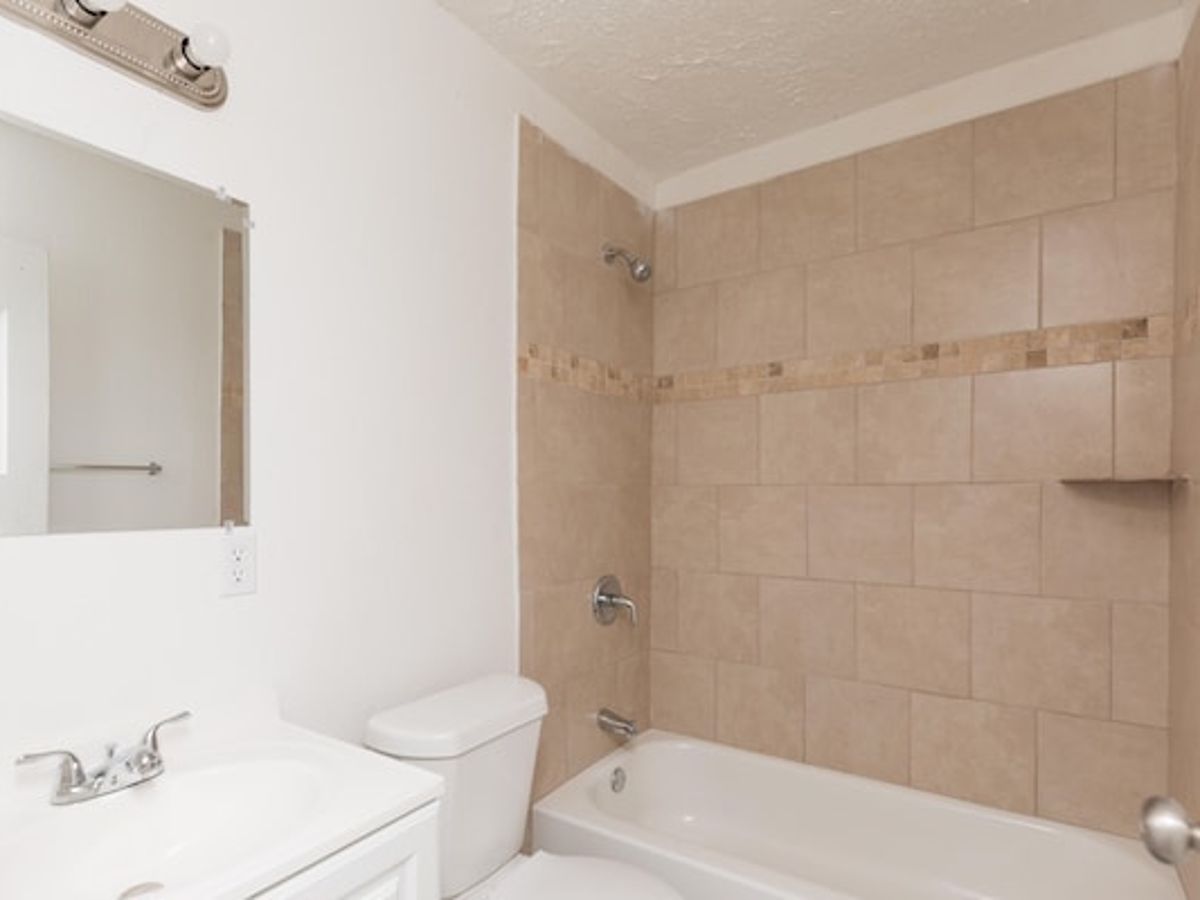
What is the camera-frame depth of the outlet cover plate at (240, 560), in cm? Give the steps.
Edge pixels: (238, 526), (238, 595)
Actual size across the view ≈ 12.5 cm
Size in the image = 595 − 526 = 69 px
Focal length ≈ 650 px
Depth = focal length × actual size / size in the image = 650 × 12.5 / 69 = 117.8 cm
